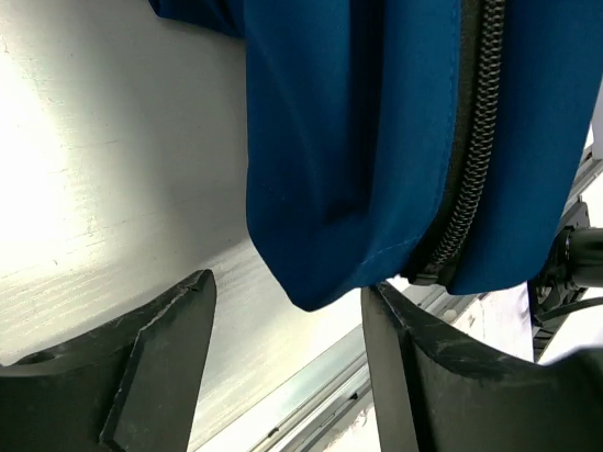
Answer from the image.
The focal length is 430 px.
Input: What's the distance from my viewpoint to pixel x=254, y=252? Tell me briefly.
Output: I'd say 19.0 centimeters.
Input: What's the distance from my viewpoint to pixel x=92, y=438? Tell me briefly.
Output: I'd say 6.6 centimeters.
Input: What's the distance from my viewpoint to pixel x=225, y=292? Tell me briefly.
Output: I'd say 17.9 centimeters.
